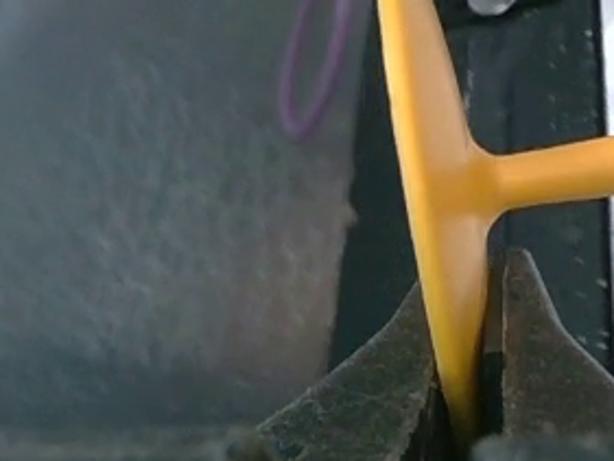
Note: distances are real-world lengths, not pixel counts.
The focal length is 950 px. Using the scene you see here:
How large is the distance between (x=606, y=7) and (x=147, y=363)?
271mm

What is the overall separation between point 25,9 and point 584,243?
0.524 m

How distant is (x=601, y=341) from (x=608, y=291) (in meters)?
0.020

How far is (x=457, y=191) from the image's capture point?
11.2 cm

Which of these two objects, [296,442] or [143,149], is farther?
[143,149]

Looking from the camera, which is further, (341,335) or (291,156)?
(291,156)

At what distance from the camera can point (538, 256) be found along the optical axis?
0.370 m

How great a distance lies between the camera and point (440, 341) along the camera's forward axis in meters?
0.095

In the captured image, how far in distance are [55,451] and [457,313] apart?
0.215ft

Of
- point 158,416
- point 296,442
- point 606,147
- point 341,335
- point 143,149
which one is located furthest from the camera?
point 143,149

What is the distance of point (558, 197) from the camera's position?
12.4 centimetres

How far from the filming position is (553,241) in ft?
1.207

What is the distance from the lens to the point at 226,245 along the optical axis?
19.05 inches

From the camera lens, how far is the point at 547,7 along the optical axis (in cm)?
42.7

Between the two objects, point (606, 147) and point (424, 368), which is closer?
point (424, 368)

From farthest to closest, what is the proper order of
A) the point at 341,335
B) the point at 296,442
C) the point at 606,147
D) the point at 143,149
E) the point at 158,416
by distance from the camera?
the point at 143,149
the point at 158,416
the point at 341,335
the point at 606,147
the point at 296,442

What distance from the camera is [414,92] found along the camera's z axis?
10.6 centimetres

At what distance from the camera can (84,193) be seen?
1.906ft

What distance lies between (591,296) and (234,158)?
0.745 ft

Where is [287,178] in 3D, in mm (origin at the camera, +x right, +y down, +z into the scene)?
(-8, -26, 479)

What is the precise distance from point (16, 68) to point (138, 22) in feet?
0.382

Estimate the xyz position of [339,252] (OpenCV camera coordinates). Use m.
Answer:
(0.016, 0.009, 0.435)

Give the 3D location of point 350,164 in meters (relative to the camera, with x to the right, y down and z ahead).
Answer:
(0.022, -0.031, 0.456)
